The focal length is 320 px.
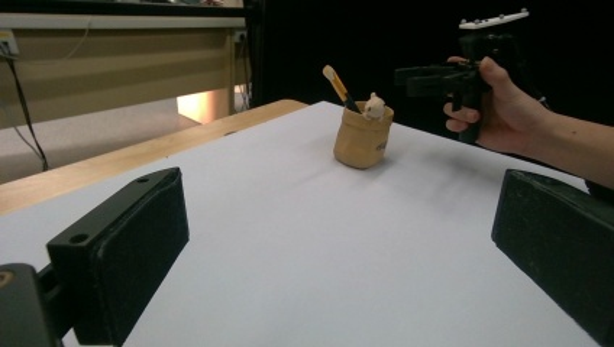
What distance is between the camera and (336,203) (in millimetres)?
376

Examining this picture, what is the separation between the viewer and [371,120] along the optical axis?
418mm

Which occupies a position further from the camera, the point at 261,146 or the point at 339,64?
the point at 339,64

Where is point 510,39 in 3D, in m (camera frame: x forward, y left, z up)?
(0.384, -0.251, 0.165)

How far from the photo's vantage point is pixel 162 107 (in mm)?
2492

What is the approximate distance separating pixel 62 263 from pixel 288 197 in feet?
1.049

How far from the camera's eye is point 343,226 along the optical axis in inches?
13.38

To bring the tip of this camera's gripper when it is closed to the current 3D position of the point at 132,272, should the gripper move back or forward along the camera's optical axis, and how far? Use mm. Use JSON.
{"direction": "back", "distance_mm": 44}

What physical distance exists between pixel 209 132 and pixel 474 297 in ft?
1.518

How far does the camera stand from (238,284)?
0.259 meters

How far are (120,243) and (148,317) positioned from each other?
0.650 ft

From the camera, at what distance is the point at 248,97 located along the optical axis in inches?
80.90

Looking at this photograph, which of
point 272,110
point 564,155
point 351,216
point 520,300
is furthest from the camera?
point 272,110

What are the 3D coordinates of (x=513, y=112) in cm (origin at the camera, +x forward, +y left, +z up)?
(40.1, -26.6, 8.0)

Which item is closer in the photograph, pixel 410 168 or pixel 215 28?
pixel 410 168

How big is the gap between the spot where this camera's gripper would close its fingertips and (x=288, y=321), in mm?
165

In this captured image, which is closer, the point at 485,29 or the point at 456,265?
the point at 456,265

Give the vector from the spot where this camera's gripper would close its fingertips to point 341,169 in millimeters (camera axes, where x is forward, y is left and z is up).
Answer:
(335, -39, 7)

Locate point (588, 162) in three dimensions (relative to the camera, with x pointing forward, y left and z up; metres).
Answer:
(0.378, -0.341, 0.013)

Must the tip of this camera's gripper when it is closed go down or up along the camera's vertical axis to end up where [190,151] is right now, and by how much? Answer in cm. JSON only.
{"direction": "up", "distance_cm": 3.5}

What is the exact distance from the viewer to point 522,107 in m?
0.396

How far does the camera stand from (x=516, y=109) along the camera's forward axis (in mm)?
398

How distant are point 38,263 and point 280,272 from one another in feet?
0.644

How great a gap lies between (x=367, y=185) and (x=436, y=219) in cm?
9.6

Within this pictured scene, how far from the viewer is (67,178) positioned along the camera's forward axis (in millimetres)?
391

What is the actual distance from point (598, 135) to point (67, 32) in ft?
5.326

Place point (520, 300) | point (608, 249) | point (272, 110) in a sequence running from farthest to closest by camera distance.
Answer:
point (272, 110)
point (520, 300)
point (608, 249)
